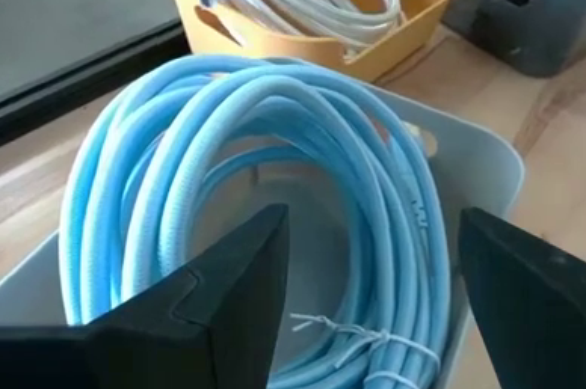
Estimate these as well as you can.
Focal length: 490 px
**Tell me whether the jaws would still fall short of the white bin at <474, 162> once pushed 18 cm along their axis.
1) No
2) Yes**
1)

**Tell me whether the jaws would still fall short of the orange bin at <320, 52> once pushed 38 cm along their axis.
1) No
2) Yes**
1)

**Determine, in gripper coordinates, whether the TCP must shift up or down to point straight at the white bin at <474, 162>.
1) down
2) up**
1)

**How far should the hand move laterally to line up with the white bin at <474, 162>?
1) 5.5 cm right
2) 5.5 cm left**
1)

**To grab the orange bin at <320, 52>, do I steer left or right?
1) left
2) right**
1)

